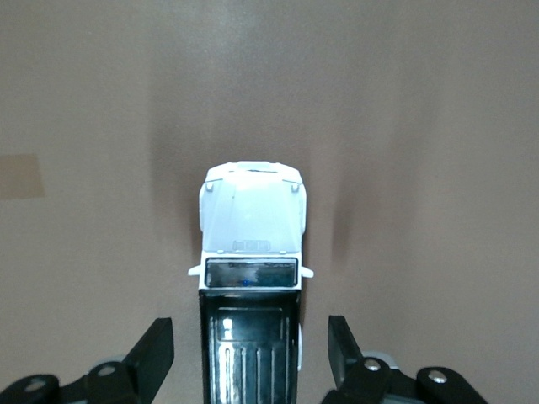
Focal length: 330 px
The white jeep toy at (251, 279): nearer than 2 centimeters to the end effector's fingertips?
no
